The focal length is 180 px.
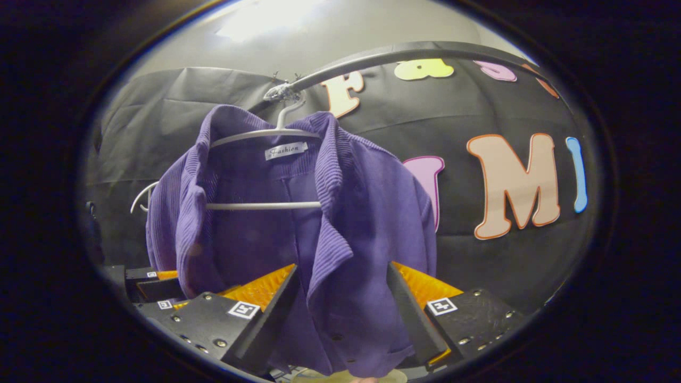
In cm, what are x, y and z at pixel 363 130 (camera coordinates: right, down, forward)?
(7.4, -25.0, 53.0)

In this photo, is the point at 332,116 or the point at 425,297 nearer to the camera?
the point at 425,297

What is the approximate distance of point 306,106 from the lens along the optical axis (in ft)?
2.307

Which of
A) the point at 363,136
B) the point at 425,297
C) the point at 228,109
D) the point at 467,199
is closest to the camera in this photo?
the point at 425,297

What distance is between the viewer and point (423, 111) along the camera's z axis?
16.32 inches

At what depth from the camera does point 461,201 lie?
14.25 inches

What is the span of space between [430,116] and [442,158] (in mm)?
151

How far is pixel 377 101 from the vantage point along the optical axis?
0.507 metres

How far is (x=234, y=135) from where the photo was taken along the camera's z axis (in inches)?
6.44

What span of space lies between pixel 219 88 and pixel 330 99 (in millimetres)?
561

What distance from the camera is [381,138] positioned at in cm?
49.3

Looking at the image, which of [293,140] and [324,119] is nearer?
[324,119]

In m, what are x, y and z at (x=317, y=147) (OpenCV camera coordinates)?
(-0.028, -0.065, 0.191)

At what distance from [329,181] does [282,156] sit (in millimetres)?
94

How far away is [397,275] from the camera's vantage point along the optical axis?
11.1 cm

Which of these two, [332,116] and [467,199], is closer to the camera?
[332,116]

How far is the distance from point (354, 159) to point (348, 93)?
0.590 m

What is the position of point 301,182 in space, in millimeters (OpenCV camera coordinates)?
(-46, -18, 195)

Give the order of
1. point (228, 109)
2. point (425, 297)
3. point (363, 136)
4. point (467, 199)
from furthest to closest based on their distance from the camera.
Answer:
point (363, 136), point (467, 199), point (228, 109), point (425, 297)

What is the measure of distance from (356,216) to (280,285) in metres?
0.105

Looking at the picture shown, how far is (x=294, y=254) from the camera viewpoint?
0.183 meters

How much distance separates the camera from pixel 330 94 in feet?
2.063

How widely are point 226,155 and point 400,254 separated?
9.46 inches
